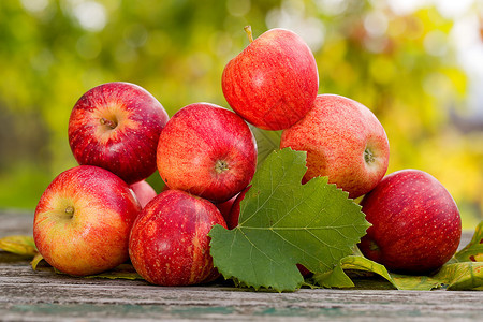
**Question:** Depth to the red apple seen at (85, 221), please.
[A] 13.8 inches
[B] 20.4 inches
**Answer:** B

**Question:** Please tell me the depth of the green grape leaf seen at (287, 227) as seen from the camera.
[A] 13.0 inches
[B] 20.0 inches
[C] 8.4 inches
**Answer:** B

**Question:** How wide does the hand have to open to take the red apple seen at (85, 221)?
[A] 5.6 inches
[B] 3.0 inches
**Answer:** B

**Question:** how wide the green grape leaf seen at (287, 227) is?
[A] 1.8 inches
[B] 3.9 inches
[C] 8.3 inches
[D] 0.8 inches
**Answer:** B

